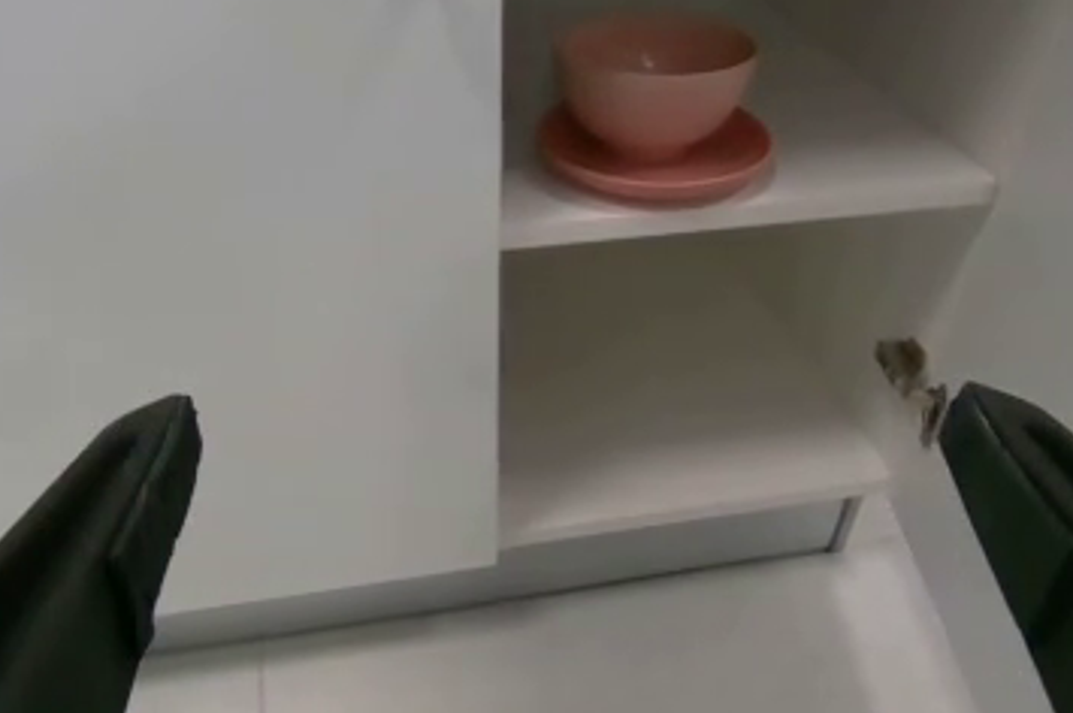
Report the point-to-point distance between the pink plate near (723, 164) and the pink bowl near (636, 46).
14 cm
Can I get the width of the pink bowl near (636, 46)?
13 cm
